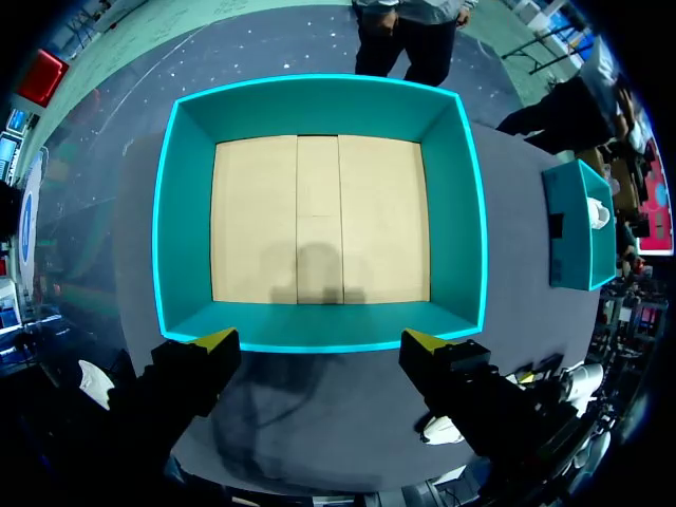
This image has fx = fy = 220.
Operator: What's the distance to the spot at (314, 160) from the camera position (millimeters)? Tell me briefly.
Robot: The spot at (314, 160) is at a depth of 329 mm.
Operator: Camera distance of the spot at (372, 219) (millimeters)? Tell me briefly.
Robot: The range from the camera to the spot at (372, 219) is 334 mm.
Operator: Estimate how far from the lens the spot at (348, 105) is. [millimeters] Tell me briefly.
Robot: From the lens, the spot at (348, 105) is about 250 mm away.
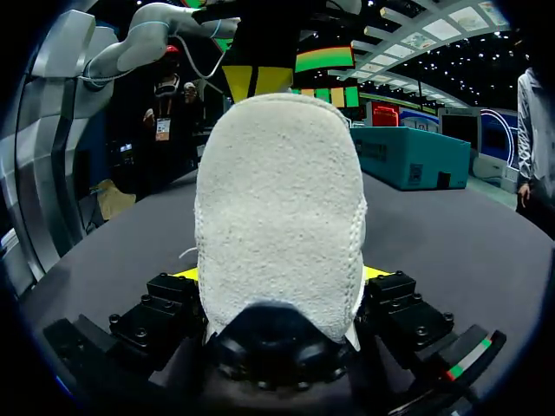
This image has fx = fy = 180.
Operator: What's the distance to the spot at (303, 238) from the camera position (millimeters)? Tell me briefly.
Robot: The spot at (303, 238) is at a depth of 55 mm.
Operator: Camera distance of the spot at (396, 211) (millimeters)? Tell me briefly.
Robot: The range from the camera to the spot at (396, 211) is 252 mm.
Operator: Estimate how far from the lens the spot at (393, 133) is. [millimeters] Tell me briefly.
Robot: From the lens, the spot at (393, 133) is about 350 mm away.
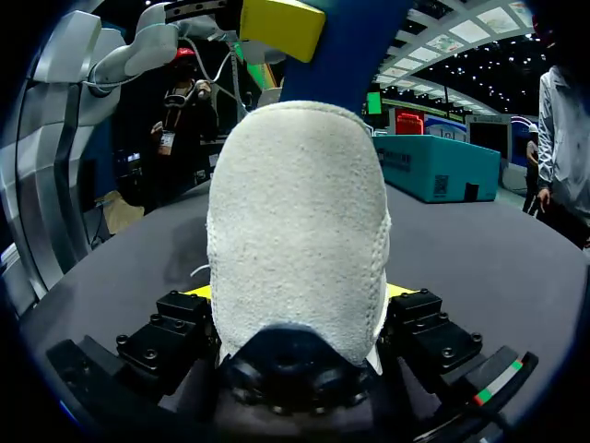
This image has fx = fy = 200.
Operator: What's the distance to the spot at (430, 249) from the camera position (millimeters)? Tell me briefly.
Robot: The spot at (430, 249) is at a depth of 190 mm.
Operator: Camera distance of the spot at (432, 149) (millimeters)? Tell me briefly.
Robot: The range from the camera to the spot at (432, 149) is 306 mm.
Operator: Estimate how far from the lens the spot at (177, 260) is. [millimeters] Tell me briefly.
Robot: From the lens, the spot at (177, 260) is about 189 mm away.
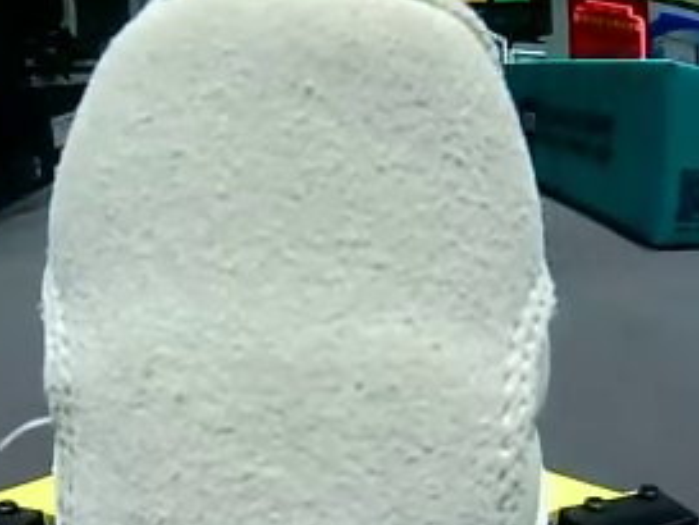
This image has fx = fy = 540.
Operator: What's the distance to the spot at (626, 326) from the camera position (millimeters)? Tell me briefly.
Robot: The spot at (626, 326) is at a depth of 251 mm.
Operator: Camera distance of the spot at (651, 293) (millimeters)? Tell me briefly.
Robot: The range from the camera to the spot at (651, 293) is 290 mm.
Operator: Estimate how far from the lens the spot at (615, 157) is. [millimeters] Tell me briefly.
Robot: From the lens, the spot at (615, 157) is about 412 mm away.
